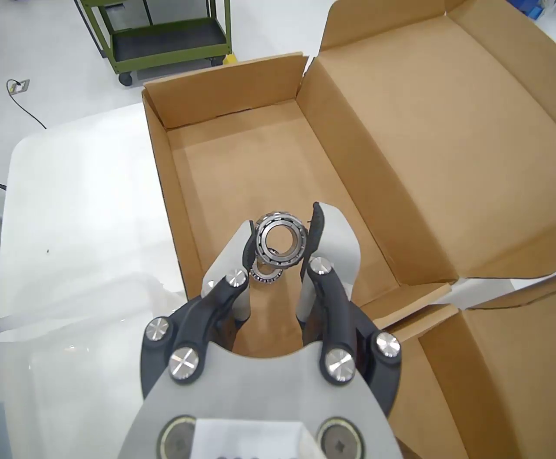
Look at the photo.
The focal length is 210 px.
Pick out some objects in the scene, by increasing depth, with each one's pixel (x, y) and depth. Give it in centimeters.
1. open cardboard box: [430, 125], 20.9 cm
2. green utility cart: [129, 50], 102.8 cm

